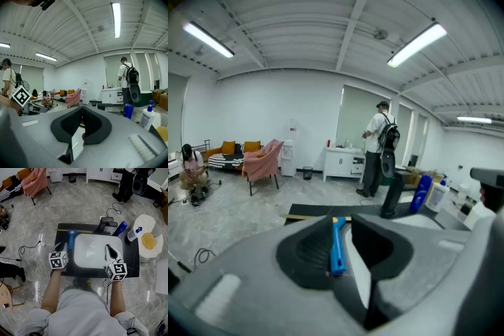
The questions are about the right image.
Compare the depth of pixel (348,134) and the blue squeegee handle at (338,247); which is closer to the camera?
The blue squeegee handle at (338,247)
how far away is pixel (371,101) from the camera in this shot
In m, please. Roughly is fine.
About 2.44 metres
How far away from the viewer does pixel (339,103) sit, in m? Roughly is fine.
About 2.29 metres
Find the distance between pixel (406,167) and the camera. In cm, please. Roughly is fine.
About 261 centimetres
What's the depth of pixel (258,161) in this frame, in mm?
About 1327 millimetres
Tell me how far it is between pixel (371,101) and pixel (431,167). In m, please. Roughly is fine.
About 3.85 metres
